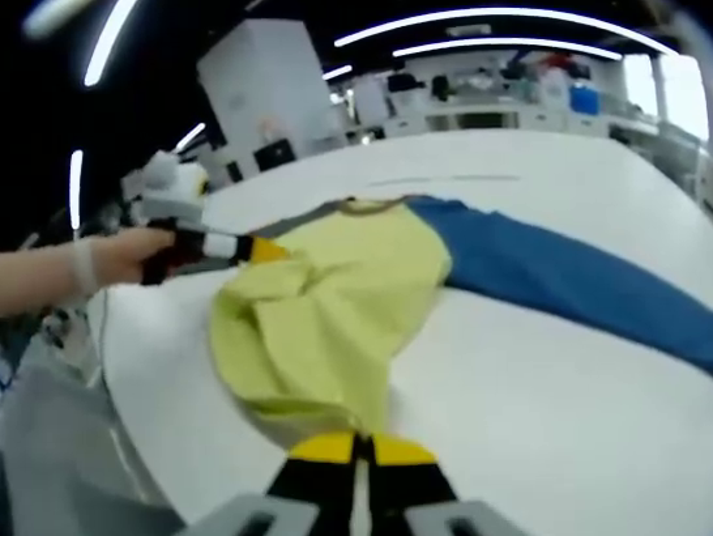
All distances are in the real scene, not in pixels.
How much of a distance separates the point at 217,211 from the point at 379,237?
0.890 metres

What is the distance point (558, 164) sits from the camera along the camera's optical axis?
0.430 meters

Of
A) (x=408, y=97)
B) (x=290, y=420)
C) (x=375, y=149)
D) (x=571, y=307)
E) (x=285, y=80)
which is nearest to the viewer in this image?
(x=290, y=420)

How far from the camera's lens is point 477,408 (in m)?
0.134

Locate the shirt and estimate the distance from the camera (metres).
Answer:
(332,305), 0.215 metres

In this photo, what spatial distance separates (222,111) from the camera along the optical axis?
266.0 centimetres

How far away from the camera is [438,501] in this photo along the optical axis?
53 mm

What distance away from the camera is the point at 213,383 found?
0.212 m

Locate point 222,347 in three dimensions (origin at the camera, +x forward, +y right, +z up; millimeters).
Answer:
(202, -112, -63)

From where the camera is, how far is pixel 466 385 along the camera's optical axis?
14.9 cm

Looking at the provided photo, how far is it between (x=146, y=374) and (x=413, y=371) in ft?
1.072

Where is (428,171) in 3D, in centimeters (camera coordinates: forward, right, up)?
(52.9, 14.8, 20.2)

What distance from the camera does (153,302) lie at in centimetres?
44.8

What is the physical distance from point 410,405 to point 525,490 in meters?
0.089

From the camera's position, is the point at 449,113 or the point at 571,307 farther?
the point at 449,113

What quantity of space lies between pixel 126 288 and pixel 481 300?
39.47 inches

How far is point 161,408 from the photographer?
0.659ft

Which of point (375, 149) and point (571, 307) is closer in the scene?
point (571, 307)
